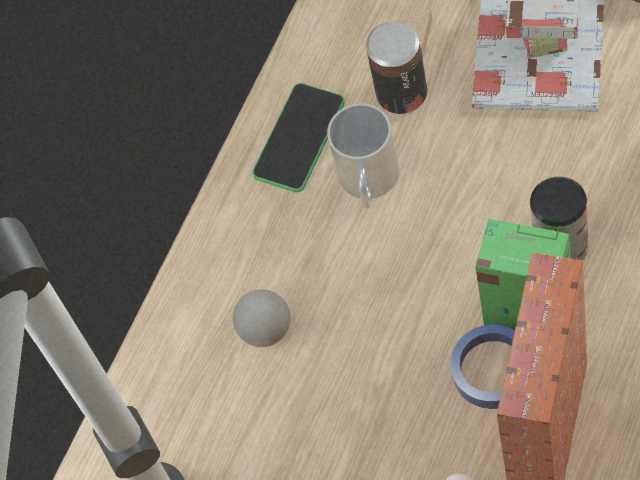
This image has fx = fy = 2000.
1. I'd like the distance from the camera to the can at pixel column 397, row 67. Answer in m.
2.4
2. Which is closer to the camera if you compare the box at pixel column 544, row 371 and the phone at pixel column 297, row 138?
box
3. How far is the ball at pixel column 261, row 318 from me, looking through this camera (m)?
2.4
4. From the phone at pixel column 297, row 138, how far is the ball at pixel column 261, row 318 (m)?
0.3
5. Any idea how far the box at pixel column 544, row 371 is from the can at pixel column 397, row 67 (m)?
0.5
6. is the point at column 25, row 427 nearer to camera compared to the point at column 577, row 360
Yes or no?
no
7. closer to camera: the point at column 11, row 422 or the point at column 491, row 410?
point at column 11, row 422
